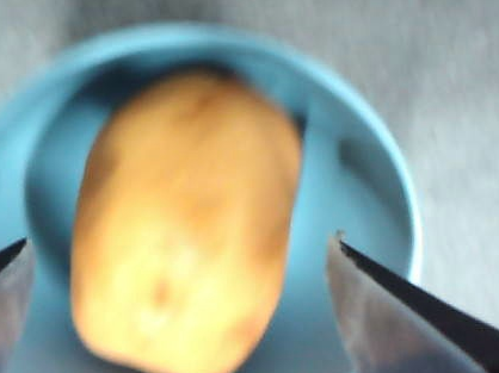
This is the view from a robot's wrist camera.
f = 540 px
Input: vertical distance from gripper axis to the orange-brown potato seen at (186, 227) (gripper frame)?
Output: up: 0.6 centimeters
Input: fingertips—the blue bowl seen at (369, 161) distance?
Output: ~5.4 centimeters
